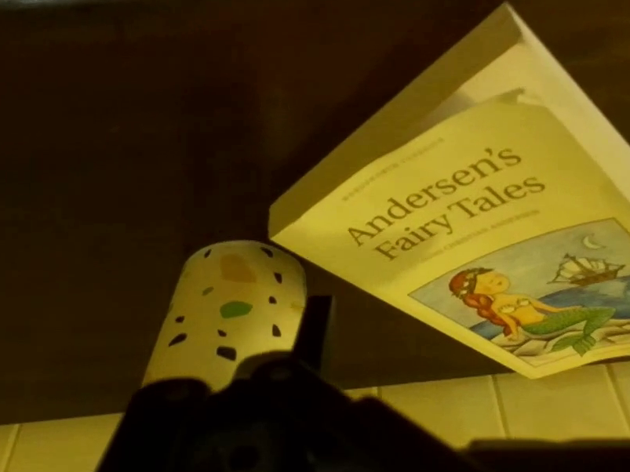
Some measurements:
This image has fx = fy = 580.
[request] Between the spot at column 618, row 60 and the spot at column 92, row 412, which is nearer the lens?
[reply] spot at column 618, row 60
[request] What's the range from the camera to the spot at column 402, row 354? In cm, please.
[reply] 35.7
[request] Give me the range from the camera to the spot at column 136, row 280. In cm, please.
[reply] 29.4
